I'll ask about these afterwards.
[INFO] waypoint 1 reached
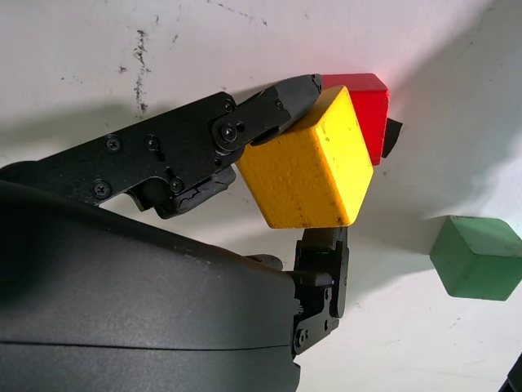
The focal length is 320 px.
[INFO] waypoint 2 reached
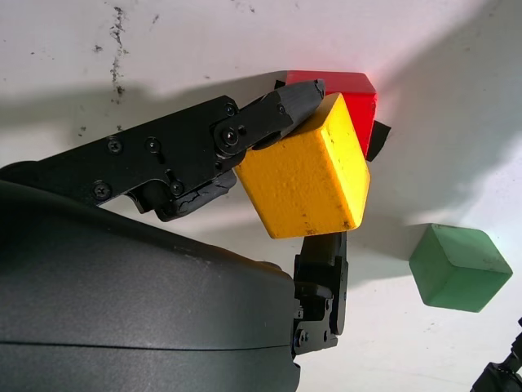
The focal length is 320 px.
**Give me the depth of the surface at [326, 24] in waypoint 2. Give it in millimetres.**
192 mm.

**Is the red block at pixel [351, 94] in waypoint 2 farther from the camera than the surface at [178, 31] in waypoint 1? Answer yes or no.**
No.

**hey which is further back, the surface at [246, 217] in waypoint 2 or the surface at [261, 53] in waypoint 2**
The surface at [246, 217] in waypoint 2.

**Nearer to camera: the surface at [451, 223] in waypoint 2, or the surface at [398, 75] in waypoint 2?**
The surface at [398, 75] in waypoint 2.

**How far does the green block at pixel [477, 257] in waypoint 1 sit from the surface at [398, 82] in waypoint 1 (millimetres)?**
139 mm.

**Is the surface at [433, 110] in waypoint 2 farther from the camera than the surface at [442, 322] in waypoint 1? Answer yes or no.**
No.

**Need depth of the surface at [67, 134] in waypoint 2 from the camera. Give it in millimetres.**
251 mm.

